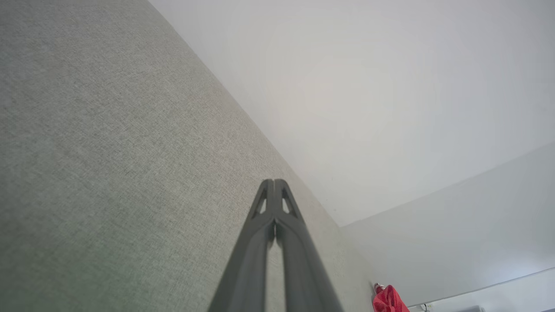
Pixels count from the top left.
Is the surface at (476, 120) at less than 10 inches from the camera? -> No.
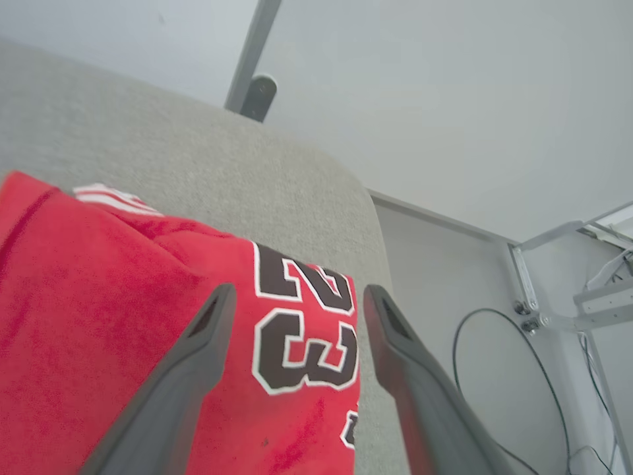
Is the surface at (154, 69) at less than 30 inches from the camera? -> Yes.
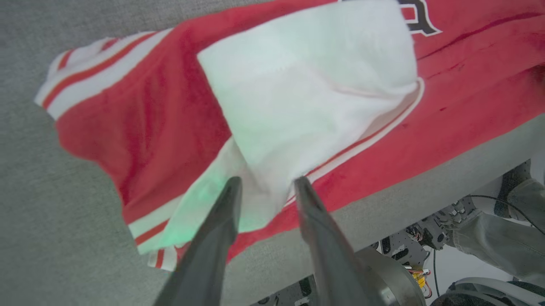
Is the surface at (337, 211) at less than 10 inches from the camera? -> Yes.
